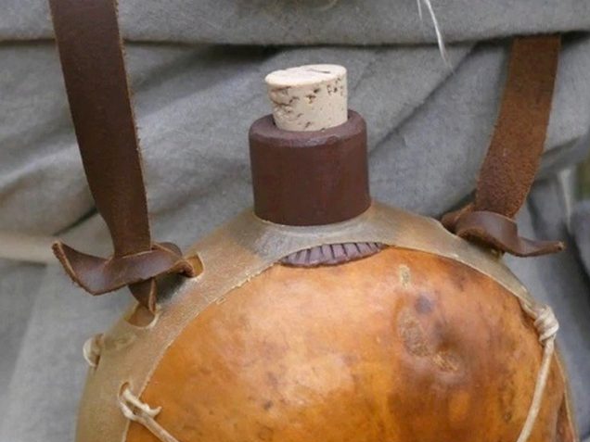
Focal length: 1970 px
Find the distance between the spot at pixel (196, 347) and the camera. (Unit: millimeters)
576
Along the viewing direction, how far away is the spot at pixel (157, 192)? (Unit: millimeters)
639
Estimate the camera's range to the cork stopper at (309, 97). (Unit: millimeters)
574
